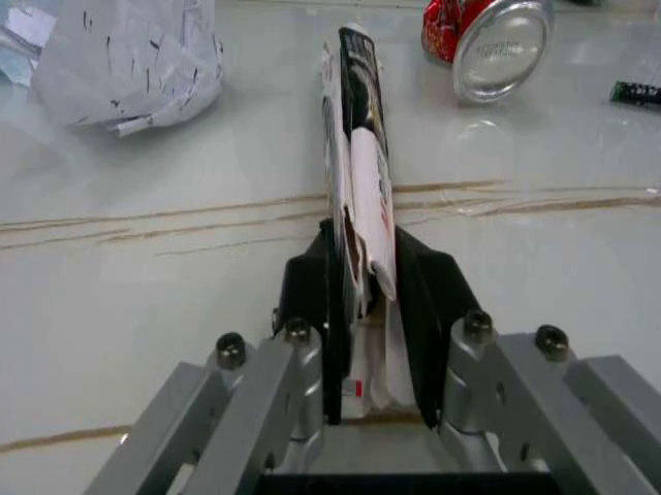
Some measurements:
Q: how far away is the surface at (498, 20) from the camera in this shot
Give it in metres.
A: approximately 0.175 m
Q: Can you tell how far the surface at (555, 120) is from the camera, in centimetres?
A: approximately 19.5 cm
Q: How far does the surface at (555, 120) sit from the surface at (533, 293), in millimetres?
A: approximately 121 mm
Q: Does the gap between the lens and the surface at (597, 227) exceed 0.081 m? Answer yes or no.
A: yes
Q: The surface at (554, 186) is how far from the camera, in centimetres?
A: approximately 15.5 cm
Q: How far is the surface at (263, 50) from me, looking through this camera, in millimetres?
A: approximately 261 mm
